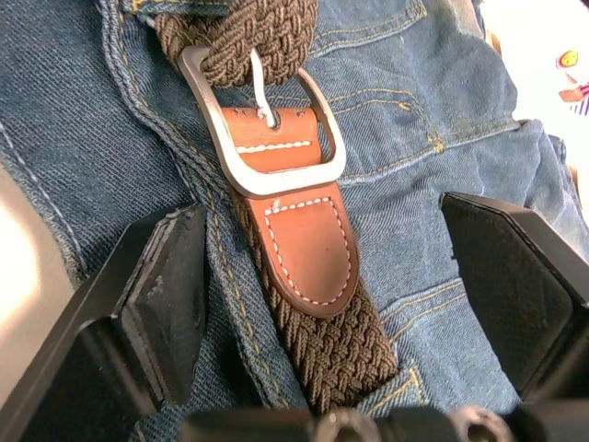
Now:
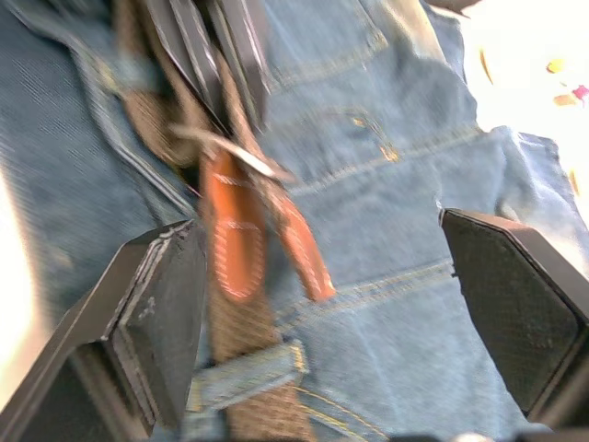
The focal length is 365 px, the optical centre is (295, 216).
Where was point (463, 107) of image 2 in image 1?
[504, 94]
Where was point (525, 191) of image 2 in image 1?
[554, 191]
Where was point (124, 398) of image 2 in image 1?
on the gripper
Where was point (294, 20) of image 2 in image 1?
out of view
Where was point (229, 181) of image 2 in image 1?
moved
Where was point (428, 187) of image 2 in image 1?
[471, 183]
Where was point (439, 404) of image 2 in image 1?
hidden
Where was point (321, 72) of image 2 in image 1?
[366, 42]
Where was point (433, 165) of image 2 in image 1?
[474, 159]
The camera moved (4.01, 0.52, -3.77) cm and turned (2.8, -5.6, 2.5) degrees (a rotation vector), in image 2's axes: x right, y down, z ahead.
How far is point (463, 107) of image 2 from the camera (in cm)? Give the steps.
Same point in image 1: (504, 94)
Lens distortion: small
Corrected for the turn = (504, 94) rotated by (-2.8, 5.6, -2.5) degrees = (545, 96)
Disparity in x = 545 - 463 = 82 px
Pixels from centre = 545 - 295 = 250 px
Depth = (focal length * move right - pixels from centre * move ahead) / disparity = (365 * 4.01 - 250 * (-3.77)) / 82 = (1463.65 - (-942.5)) / 82 = 2406.15 / 82 = 29.3 cm
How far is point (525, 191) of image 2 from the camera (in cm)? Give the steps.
Same point in image 1: (554, 191)
Lens distortion: small
Corrected for the turn = (554, 191) rotated by (-2.8, 5.6, -2.5) degrees = (610, 195)
Disparity in x = 610 - 525 = 85 px
Pixels from centre = 610 - 295 = 315 px
Depth = (focal length * move right - pixels from centre * move ahead) / disparity = (365 * 4.01 - 315 * (-3.77)) / 85 = (1463.65 - (-1187.55)) / 85 = 2651.2 / 85 = 31.2 cm
